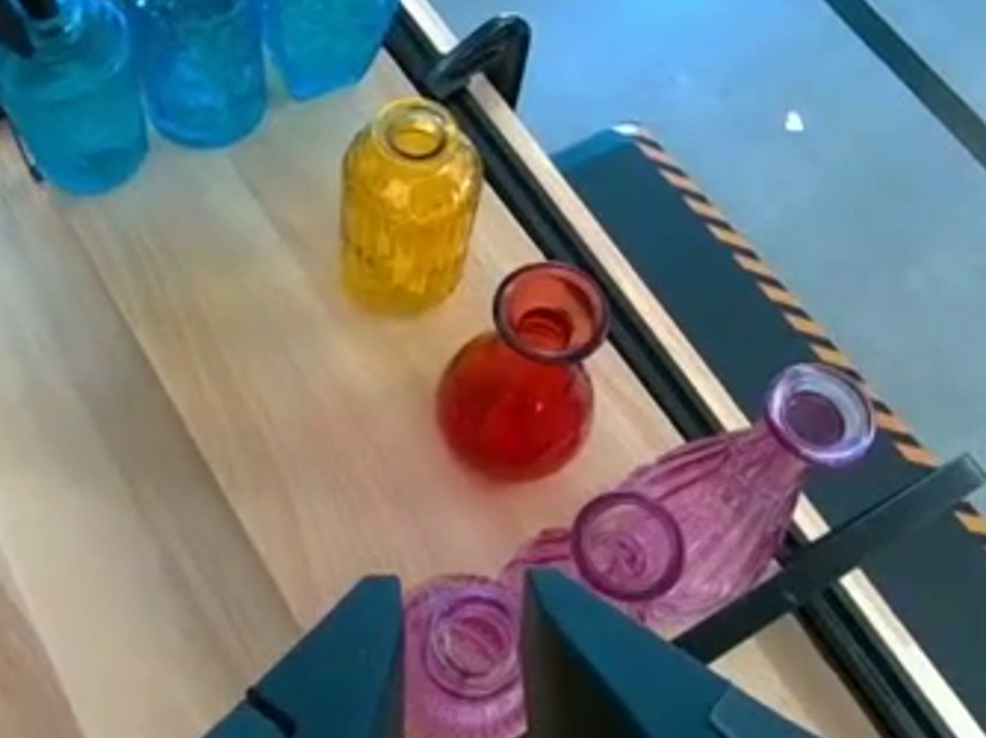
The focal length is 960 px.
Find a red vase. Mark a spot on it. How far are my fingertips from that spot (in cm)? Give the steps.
Where the fingertips would meet: pixel (469, 612), depth ≈ 10.9 cm
Red vase: pixel (515, 385), depth ≈ 38.2 cm
Ahead = object depth - fingertip depth = 38.2 - 10.9 = 27.3 cm
Right of the fingertips ≈ 4.5 cm
Down from the fingertips ≈ -4.4 cm
Distance = √(ahead² + right² + down²) = √(27.3² + 4.5² + (-4.4)²) = 28.0 cm
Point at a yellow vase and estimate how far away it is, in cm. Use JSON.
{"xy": [408, 166], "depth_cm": 39.2}
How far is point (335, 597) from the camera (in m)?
0.411
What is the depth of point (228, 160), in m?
0.498
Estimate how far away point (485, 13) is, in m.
1.776
